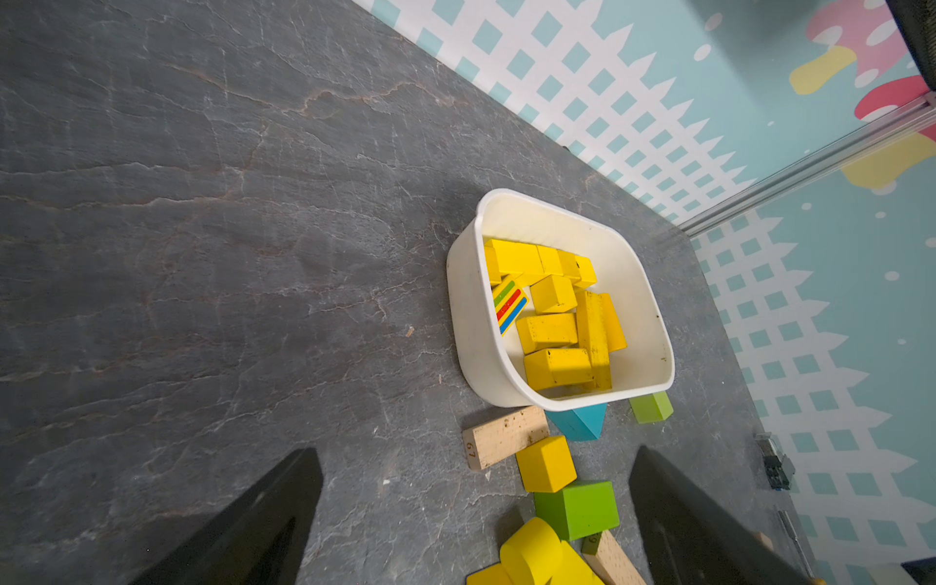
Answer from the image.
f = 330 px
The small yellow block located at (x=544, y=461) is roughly 4 cm across.
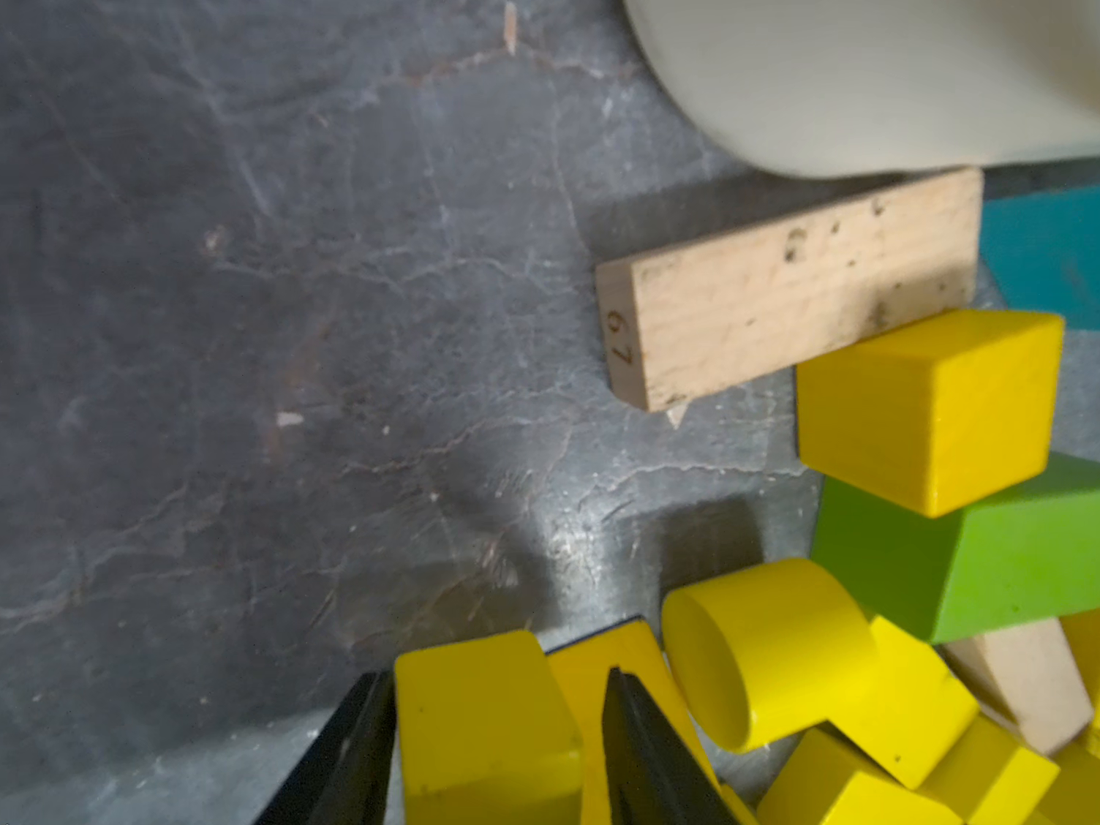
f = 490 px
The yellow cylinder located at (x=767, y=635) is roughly 4 cm across.
